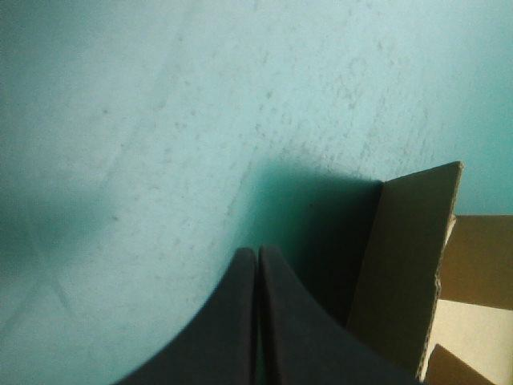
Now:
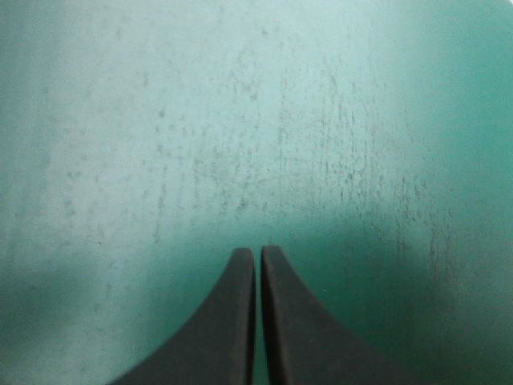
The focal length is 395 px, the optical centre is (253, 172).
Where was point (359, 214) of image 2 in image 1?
hidden
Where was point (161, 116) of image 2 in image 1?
[268, 97]
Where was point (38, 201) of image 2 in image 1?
[143, 140]
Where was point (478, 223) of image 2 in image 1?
hidden
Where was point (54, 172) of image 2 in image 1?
[165, 118]
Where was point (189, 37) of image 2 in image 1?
[315, 29]
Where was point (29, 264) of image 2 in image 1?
[119, 196]
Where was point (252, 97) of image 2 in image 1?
[350, 105]
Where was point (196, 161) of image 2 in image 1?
[284, 150]
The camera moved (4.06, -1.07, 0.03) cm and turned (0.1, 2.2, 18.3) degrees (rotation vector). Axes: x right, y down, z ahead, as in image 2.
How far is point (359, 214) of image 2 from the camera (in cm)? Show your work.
Match in image 1: hidden, so can't triangulate
Depth ≈ 33.0 cm
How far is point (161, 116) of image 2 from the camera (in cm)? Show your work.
Match in image 1: (268, 97)
Lens distortion: small
With the camera's turn undone = (268, 97) rotated by (-0.1, -2.2, -18.3) degrees = (229, 99)
Disparity in x = 229 − 161 = 68 px
Pixels from centre = 229 − 253 = -24 px
Depth = (focal length × move right − pixels from centre × move ahead) ÷ disparity = (395 × 4.06 − (-24) × 0.03) ÷ 68 = (1603.7 − (-0.72)) ÷ 68 = 1604.42 ÷ 68 = 23.6 cm
